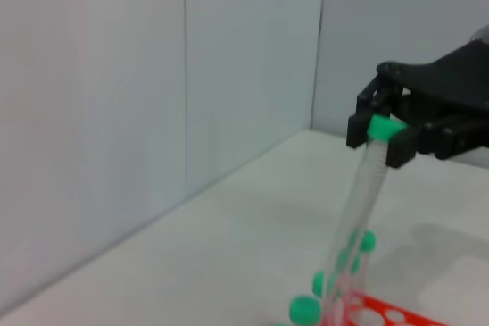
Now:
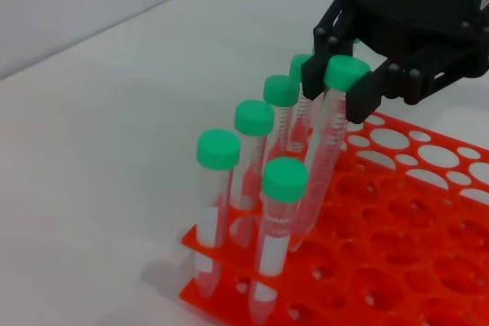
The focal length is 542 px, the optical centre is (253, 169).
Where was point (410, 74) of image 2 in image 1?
moved
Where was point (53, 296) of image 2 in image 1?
out of view
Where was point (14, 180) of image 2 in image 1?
out of view
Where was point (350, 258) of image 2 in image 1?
out of view
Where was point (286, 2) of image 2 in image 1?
[310, 180]
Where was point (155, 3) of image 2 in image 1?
[194, 191]
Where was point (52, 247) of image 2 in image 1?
out of view
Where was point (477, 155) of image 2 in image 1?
out of view
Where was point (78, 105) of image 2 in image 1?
[126, 303]
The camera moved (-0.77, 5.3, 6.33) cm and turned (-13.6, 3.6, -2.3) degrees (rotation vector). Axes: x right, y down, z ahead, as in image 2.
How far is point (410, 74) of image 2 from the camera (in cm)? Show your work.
In image 1: it moved, so can't triangulate
Depth by eye ≈ 25.8 cm
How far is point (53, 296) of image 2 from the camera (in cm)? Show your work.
In image 1: out of view, so can't triangulate
Depth by eye ≈ 31.8 cm
